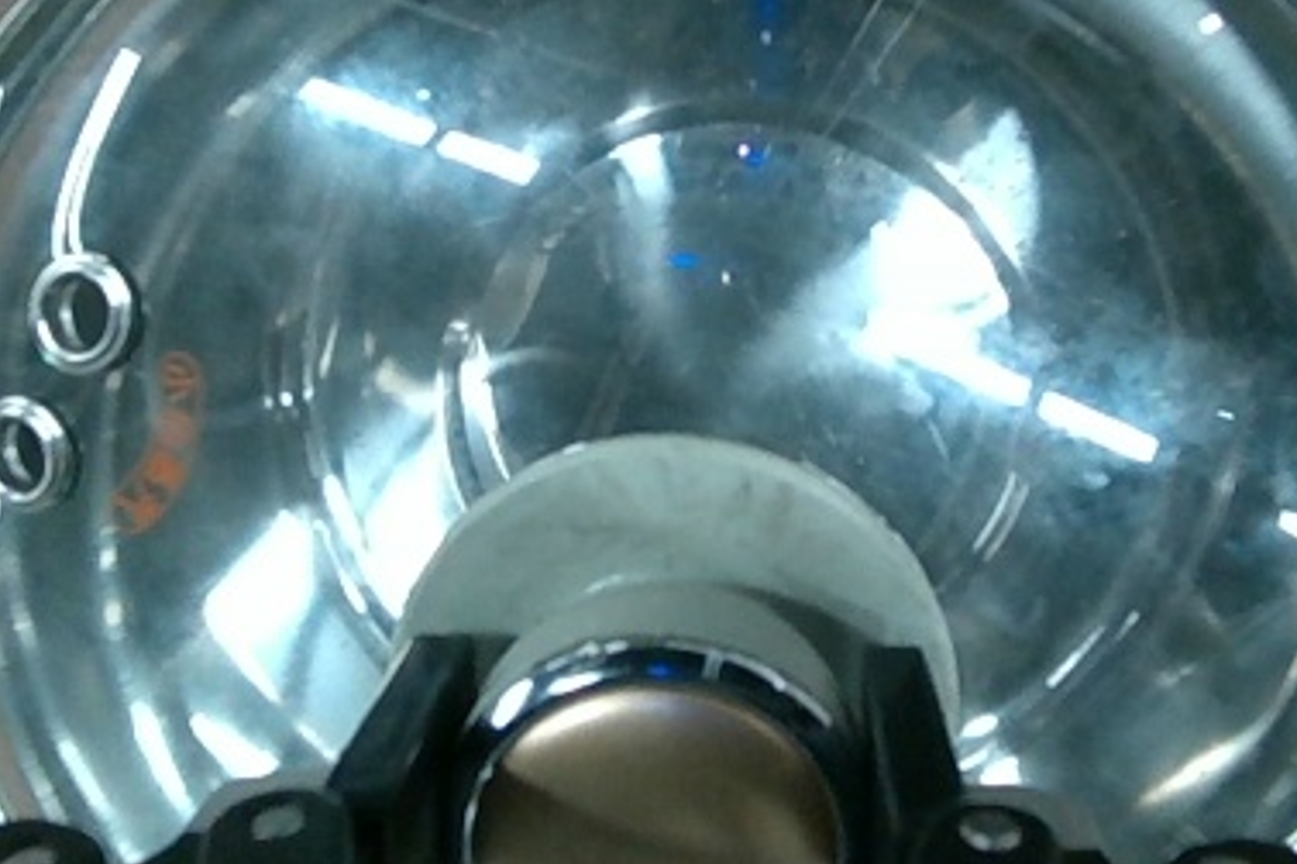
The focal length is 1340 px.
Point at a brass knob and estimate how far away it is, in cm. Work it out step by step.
Location: (662, 834)
Edges: (469, 845), (841, 845)
Span in the image = 841 − 469 = 372 px
Actual span ≈ 3.9 cm
Distance from the camera = focal length × actual span / span in the image = 1340 × 3.9 / 372 = 14.0 cm
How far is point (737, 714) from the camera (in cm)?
13.4
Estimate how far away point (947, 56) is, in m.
0.199
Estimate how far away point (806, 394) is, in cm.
21.0
